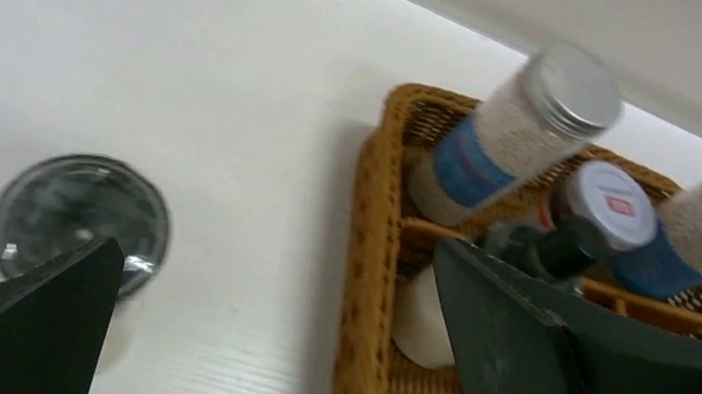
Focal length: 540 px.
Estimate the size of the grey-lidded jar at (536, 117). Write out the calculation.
Actual size: about 15.3 cm
Edges: (417, 207), (604, 67)
Size in the image = sqrt((604 - 417)^2 + (207 - 67)^2) = 234 px
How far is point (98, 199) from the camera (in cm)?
20.1
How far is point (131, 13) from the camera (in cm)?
42.3
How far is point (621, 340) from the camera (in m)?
0.073
